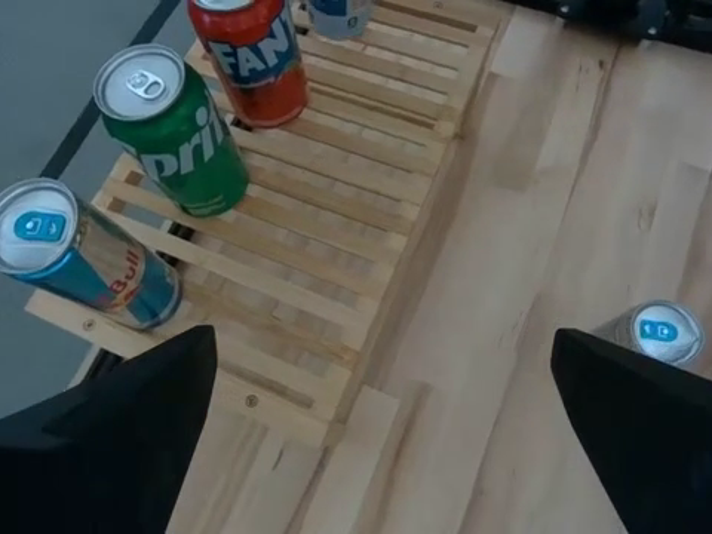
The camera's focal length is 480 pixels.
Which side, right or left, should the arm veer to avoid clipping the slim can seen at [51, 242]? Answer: Right
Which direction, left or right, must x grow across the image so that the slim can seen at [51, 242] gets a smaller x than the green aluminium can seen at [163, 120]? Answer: Right
